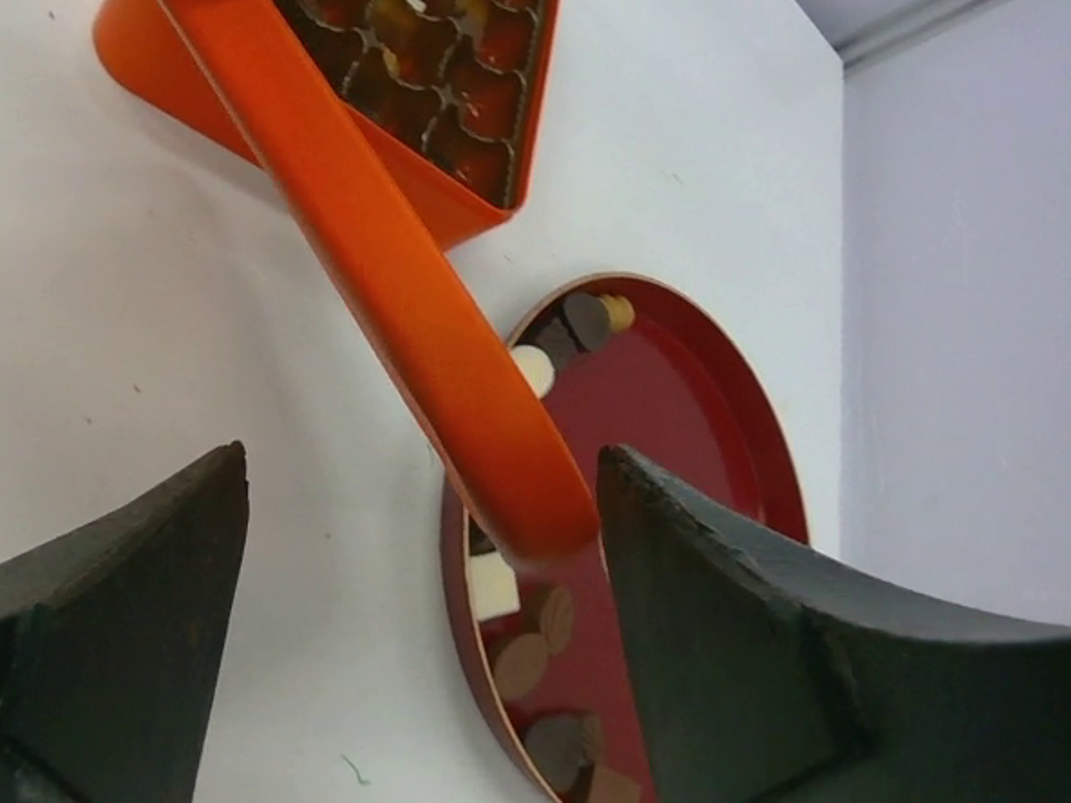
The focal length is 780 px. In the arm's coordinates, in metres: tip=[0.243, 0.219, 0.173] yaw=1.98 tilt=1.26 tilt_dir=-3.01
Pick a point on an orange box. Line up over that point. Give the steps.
Orange box: pixel (142, 51)
Spot straight below the gripper: (122, 516)
Error right in the picture: about -0.020 m, after correcting for the viewing angle (in raw pixels, the point is right of the landing spot)
Error up in the picture: about 0.166 m
Picture right, in the arm's axes = (cos(yaw), sin(yaw)) = (cos(1.98), sin(1.98)) = (-0.398, 0.917)
Picture up, in the arm's axes = (-sin(yaw), cos(yaw)) = (-0.917, -0.398)
Move = error right * picture right + error up * picture up = -0.020 * (-0.398, 0.917) + 0.166 * (-0.917, -0.398) = (-0.144, -0.084) m
Goal = tip + move = (0.243, 0.219) + (-0.144, -0.084) = (0.099, 0.135) m
Distance to move = sqrt((-0.144)^2 + (-0.084)^2) = 0.167 m
Lined up to begin with (within 0.02 m)? 0.167 >= 0.02, so no
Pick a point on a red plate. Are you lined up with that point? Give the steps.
Red plate: pixel (659, 395)
Spot straight below the gripper: (122, 516)
Error right in the picture: about 0.310 m
Error up in the picture: about 0.090 m
Picture right, in the arm's axes = (cos(yaw), sin(yaw)) = (cos(1.98), sin(1.98)) = (-0.398, 0.917)
Picture up, in the arm's axes = (-sin(yaw), cos(yaw)) = (-0.917, -0.398)
Move = error right * picture right + error up * picture up = 0.310 * (-0.398, 0.917) + 0.090 * (-0.917, -0.398) = (-0.206, 0.248) m
Goal = tip + move = (0.243, 0.219) + (-0.206, 0.248) = (0.037, 0.467) m
Distance to move = sqrt((-0.206)^2 + 0.248^2) = 0.322 m
Lined up (within 0.02 m)? 0.322 >= 0.02, so no
